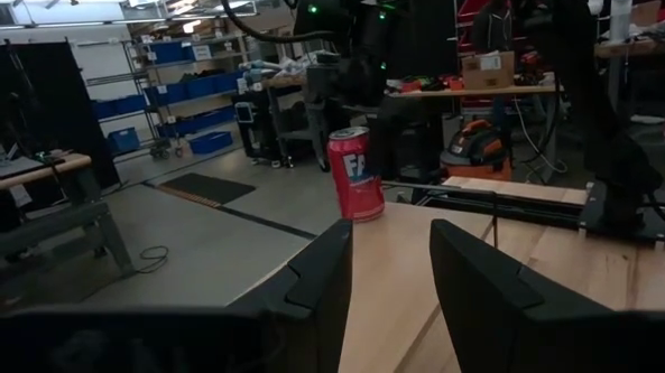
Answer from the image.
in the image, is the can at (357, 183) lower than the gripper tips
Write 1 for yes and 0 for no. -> 0.
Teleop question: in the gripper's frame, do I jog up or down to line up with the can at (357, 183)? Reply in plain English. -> Shift down.
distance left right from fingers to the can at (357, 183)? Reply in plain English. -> 17 mm left, roughly.
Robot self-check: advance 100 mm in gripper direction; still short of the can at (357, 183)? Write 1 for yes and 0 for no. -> 1
